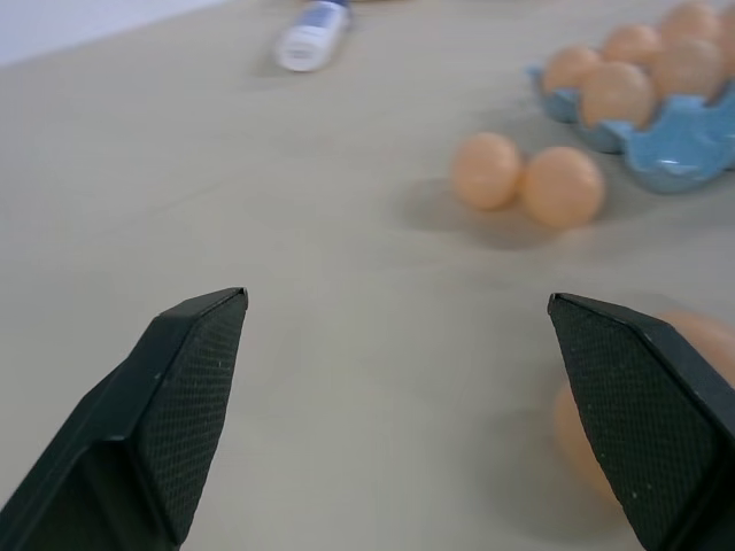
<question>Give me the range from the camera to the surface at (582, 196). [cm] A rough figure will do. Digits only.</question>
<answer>22</answer>
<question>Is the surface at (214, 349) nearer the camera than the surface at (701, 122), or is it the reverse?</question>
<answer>surface at (214, 349)</answer>
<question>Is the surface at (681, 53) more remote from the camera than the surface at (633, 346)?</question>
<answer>Yep</answer>
